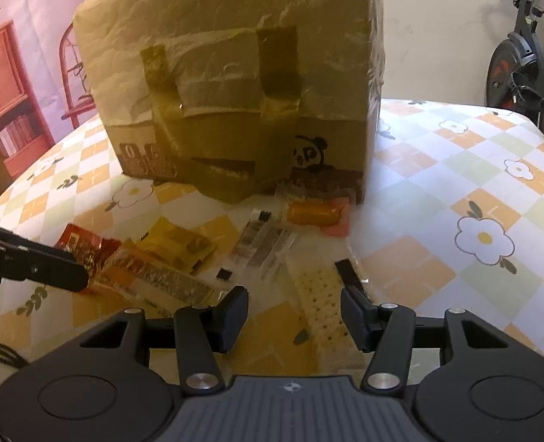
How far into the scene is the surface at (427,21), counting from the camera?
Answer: 116cm
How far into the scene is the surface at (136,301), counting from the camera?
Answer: 19cm
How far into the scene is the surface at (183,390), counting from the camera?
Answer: 5cm
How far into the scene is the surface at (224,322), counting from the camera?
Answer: 10cm
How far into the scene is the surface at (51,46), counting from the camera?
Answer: 73cm
